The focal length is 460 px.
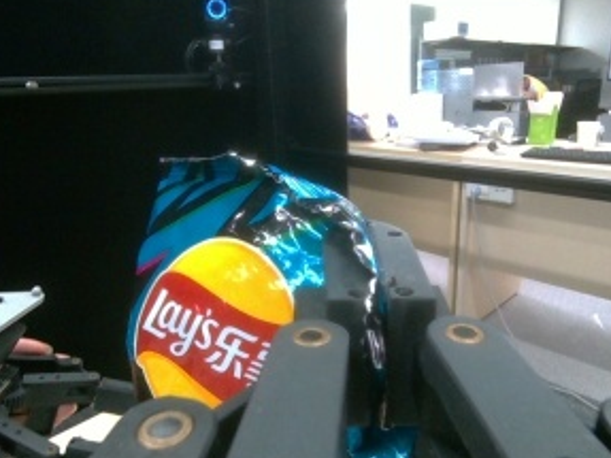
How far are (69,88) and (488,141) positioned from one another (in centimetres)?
140.0

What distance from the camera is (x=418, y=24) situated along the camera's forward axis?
316.0 cm

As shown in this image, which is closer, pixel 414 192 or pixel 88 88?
pixel 88 88

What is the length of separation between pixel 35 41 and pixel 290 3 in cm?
68.9

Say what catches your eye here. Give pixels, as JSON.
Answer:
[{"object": "crinkled foil", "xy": [220, 301]}]

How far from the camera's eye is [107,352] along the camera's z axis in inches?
53.92

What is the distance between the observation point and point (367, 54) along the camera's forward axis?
2.767m

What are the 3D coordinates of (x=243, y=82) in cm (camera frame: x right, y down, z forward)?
(-19.1, -45.6, 144.4)

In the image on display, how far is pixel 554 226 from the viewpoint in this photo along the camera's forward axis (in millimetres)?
1440

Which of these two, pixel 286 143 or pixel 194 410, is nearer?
pixel 194 410

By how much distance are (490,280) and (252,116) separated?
1.146 m

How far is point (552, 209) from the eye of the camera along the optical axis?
4.690 ft

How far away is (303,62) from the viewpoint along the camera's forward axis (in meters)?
1.406

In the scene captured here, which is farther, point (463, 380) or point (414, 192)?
point (414, 192)

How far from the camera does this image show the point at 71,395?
1.081 feet

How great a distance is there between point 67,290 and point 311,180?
0.778m

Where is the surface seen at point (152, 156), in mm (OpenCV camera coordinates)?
(-441, -209, 1348)

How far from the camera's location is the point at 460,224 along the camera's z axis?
1672 millimetres
